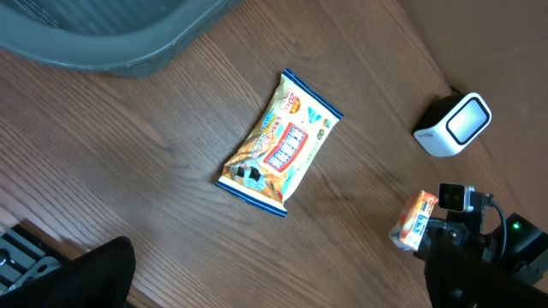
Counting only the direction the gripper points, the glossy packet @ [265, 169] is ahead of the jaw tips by 0.33 metres.
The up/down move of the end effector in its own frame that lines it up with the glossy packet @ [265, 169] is 0.15 metres down.
